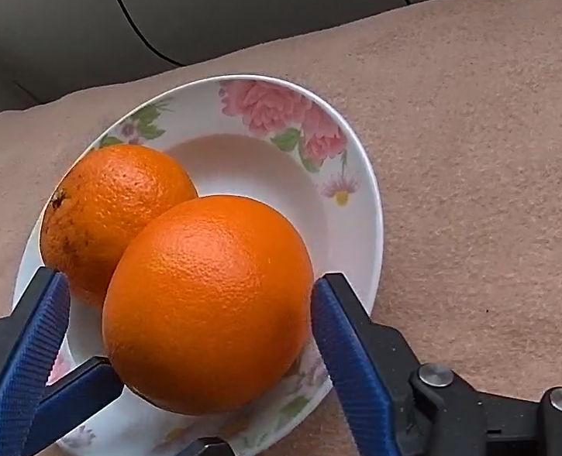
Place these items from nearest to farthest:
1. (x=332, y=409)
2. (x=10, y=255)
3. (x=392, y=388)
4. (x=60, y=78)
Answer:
(x=392, y=388)
(x=332, y=409)
(x=10, y=255)
(x=60, y=78)

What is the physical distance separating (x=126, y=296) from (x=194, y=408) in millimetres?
38

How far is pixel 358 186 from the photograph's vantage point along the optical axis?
16.3 cm

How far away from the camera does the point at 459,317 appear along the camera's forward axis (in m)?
0.158

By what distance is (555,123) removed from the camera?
0.168 meters

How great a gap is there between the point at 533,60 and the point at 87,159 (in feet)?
0.661

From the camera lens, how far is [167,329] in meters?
0.121

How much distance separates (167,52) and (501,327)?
1.377ft

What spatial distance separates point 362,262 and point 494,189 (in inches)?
2.54

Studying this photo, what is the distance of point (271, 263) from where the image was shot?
0.133 metres

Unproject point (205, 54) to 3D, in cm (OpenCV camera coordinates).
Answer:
(-7.3, -17.4, 45.2)

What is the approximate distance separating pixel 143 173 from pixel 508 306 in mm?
144

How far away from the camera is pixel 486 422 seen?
0.234ft

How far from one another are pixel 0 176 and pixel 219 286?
0.290 metres

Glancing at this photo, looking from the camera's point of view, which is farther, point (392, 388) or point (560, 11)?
point (560, 11)

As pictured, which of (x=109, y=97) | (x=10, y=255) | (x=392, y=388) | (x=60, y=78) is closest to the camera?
(x=392, y=388)

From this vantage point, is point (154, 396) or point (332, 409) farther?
point (332, 409)

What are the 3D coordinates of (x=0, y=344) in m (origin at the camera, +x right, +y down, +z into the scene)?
(-0.052, 0.024, 0.079)

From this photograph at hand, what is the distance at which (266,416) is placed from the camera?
0.471 feet

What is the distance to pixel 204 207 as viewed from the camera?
141mm

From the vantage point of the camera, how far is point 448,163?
0.184 meters

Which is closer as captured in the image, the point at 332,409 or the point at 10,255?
the point at 332,409

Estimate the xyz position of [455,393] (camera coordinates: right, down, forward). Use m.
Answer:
(0.032, 0.030, 0.078)
